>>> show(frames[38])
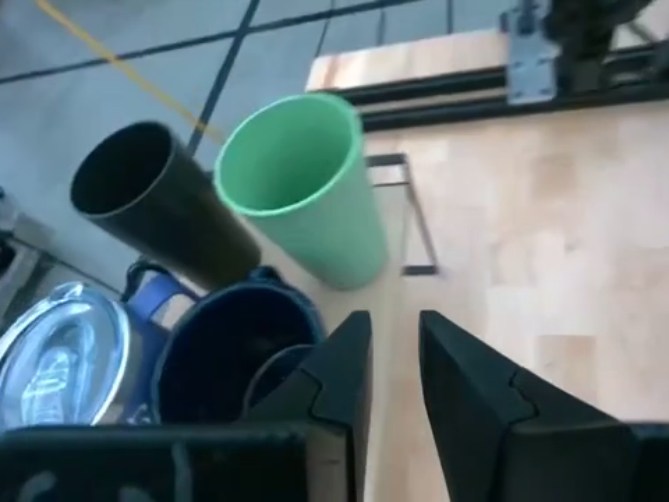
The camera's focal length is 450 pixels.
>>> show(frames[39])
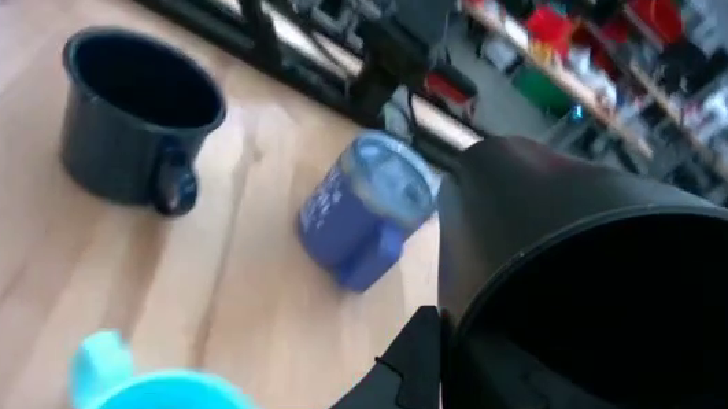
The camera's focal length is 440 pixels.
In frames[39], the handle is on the left.
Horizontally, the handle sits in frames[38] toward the left.
